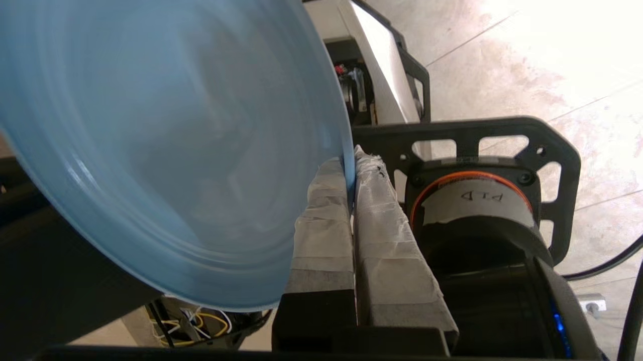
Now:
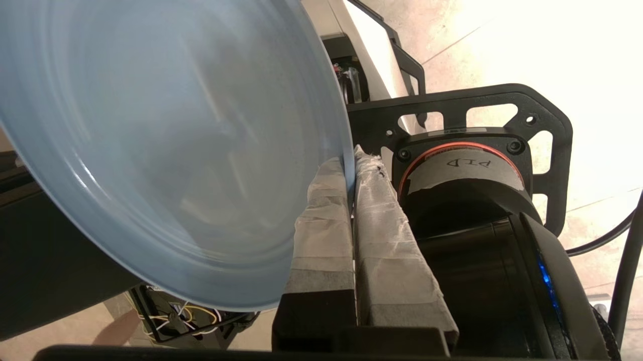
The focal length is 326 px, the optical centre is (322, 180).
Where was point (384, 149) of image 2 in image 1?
[397, 172]
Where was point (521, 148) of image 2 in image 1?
[531, 179]
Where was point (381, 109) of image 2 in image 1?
[396, 134]
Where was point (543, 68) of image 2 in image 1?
[546, 74]
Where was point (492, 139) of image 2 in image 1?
[504, 170]
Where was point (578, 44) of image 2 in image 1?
[583, 51]
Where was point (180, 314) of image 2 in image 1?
[191, 319]
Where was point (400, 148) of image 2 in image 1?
[414, 174]
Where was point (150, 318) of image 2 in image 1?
[162, 322]
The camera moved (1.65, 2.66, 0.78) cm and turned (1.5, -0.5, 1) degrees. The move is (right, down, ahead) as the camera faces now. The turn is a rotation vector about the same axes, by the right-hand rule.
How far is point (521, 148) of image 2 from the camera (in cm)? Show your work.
Same point in image 1: (531, 179)
Lens distortion: small
With the camera's turn undone = (531, 179) rotated by (-1.5, 0.5, -1) degrees = (535, 184)
Disparity in y = 184 − 148 = 36 px
Pixels from centre = 184 − 180 = 4 px
Depth = (focal length × move down − pixels from centre × move ahead) / disparity = (326 × 2.66 − 4 × 0.78) / 36 = (867.16 − 3.12) / 36 = 864.04 / 36 = 24.0 cm
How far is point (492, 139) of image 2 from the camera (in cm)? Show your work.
Same point in image 1: (504, 170)
Lens distortion: small
With the camera's turn undone = (504, 170) rotated by (-1.5, 0.5, -1) degrees = (508, 175)
Disparity in y = 175 − 139 = 36 px
Pixels from centre = 175 − 180 = -5 px
Depth = (focal length × move down − pixels from centre × move ahead) / disparity = (326 × 2.66 − (-5) × 0.78) / 36 = (867.16 − (-3.9)) / 36 = 871.06 / 36 = 24.2 cm
